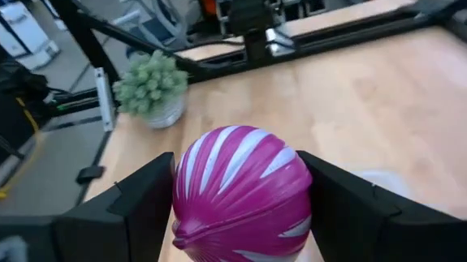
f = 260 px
the purple striped toy from gripper fingertips:
3.0 cm
